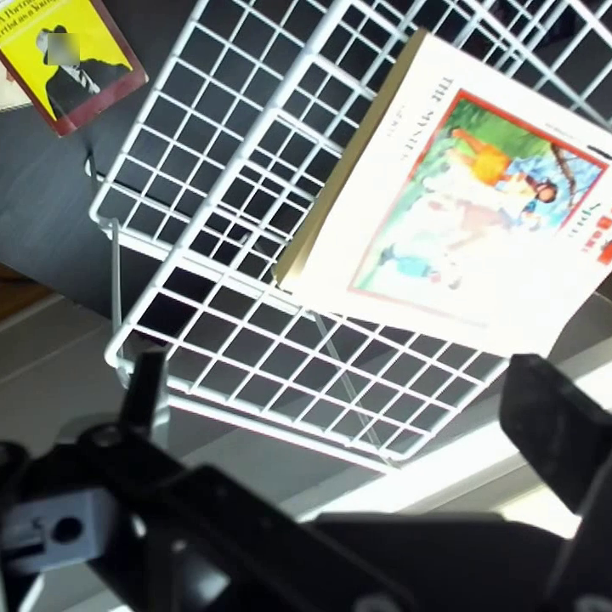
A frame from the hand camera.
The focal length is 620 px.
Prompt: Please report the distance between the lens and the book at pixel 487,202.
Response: Around 32.1 cm.

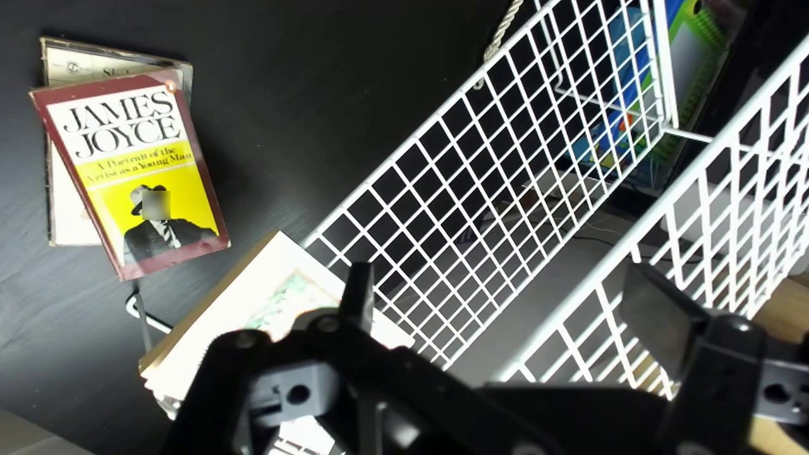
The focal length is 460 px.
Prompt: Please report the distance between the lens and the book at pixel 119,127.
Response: Around 39.6 cm.

